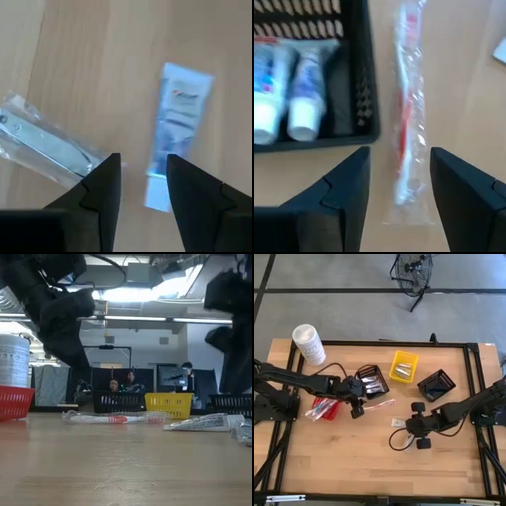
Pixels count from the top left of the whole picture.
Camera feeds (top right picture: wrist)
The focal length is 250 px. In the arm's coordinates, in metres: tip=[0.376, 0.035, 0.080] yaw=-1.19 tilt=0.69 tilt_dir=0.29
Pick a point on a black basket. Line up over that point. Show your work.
Black basket: at (366, 88)
Where the gripper would land: (381, 176)
Gap right in the image ≈ -0.014 m
Gap up in the image ≈ 0.051 m
Image right, in the arm's axes = (cos(yaw), sin(yaw)) = (cos(-1.19), sin(-1.19)) = (0.372, -0.928)
Image up, in the arm's axes = (-sin(yaw), cos(yaw)) = (0.928, 0.372)
Move = gap right * image right + gap up * image up = -0.014 * (0.372, -0.928) + 0.051 * (0.928, 0.372) = (0.042, 0.032) m
Goal = tip + move = (0.376, 0.035) + (0.042, 0.032) = (0.418, 0.067) m
Distance to move = sqrt(0.042^2 + 0.032^2) = 0.053 m
Lined up already (within 0.02 m)? 0.053 >= 0.02, so no
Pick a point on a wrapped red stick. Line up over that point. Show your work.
Wrapped red stick: at (408, 103)
Where the gripper would land: (381, 176)
Gap right in the image ≈ 0.021 m
Gap up in the image ≈ 0.055 m
Image right, in the arm's axes = (cos(yaw), sin(yaw)) = (cos(-1.19), sin(-1.19)) = (0.372, -0.928)
Image up, in the arm's axes = (-sin(yaw), cos(yaw)) = (0.928, 0.372)
Move = gap right * image right + gap up * image up = 0.021 * (0.372, -0.928) + 0.055 * (0.928, 0.372) = (0.059, 0.001) m
Goal = tip + move = (0.376, 0.035) + (0.059, 0.001) = (0.435, 0.036) m
Distance to move = sqrt(0.059^2 + 0.001^2) = 0.059 m
Lined up already (within 0.02 m)? 0.059 >= 0.02, so no
